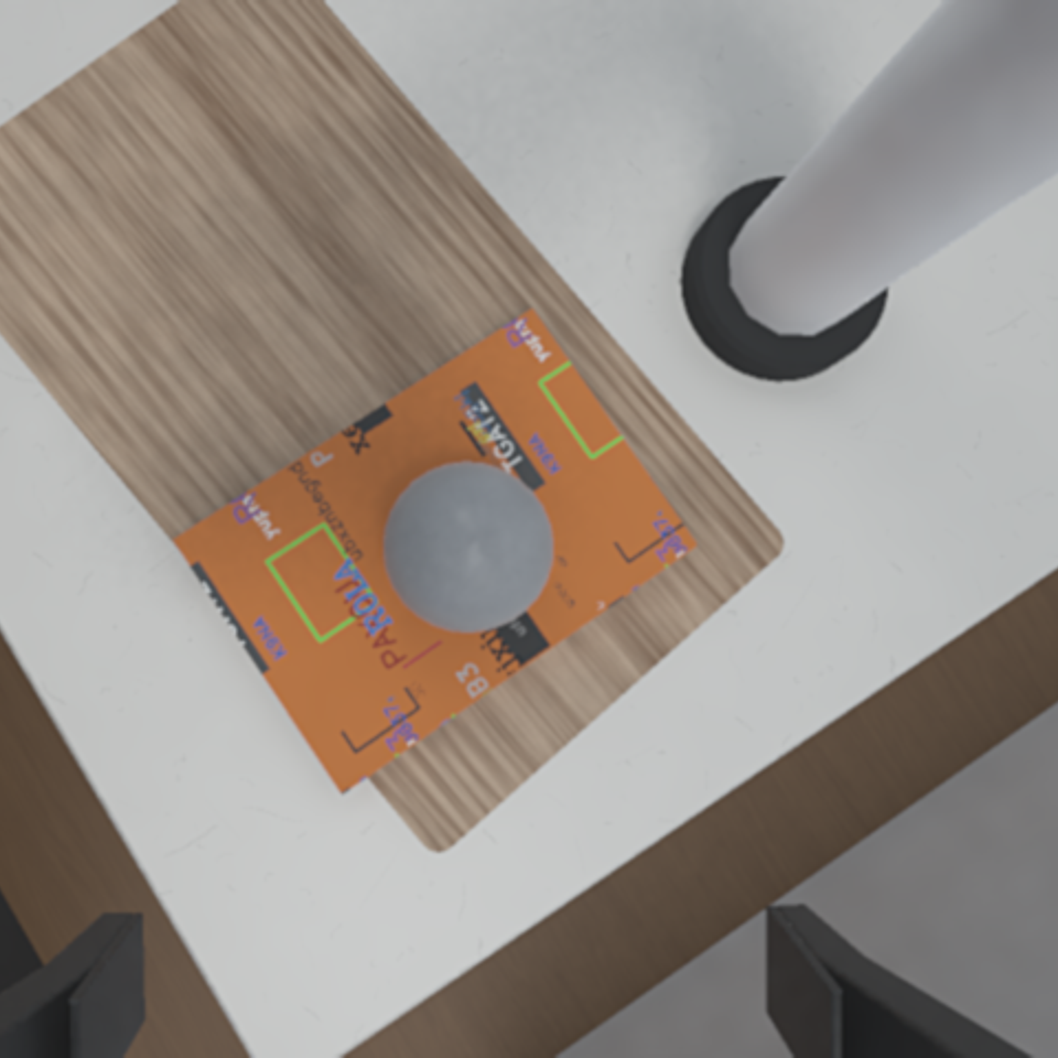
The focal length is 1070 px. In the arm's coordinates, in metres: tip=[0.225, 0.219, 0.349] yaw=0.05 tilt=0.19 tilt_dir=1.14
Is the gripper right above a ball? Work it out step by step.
Ball: pixel (468, 547)
Spot straight below the gripper: (389, 764)
Error right in the picture ≈ 0.026 m
Error up in the picture ≈ 0.083 m
Picture right, in the arm's axes = (cos(yaw), sin(yaw)) = (cos(0.05), sin(0.05)) = (0.999, 0.050)
Picture up, in the arm's axes = (-sin(yaw), cos(yaw)) = (-0.050, 0.999)
Move = error right · picture right + error up · picture up = 0.026 · (0.999, 0.050) + 0.083 · (-0.050, 0.999) = (0.022, 0.084) m
Goal = tip + move = (0.225, 0.219) + (0.022, 0.084) = (0.247, 0.303) m
Distance to move = √(0.022² + 0.084²) = 0.087 m
Lined up (within 0.02 m)? 0.087 ≥ 0.02, so no
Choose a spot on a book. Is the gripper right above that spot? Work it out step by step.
Book: pixel (336, 587)
Spot straight below the gripper: (389, 764)
Error right in the picture ≈ -0.022 m
Error up in the picture ≈ 0.073 m
Picture right, in the arm's axes = (cos(yaw), sin(yaw)) = (cos(0.05), sin(0.05)) = (0.999, 0.050)
Picture up, in the arm's axes = (-sin(yaw), cos(yaw)) = (-0.050, 0.999)
Move = error right · picture right + error up · picture up = -0.022 · (0.999, 0.050) + 0.073 · (-0.050, 0.999) = (-0.026, 0.072) m
Goal = tip + move = (0.225, 0.219) + (-0.026, 0.072) = (0.199, 0.291) m
Distance to move = √((-0.026)² + 0.072²) = 0.077 m
Lined up (within 0.02 m)? 0.077 ≥ 0.02, so no
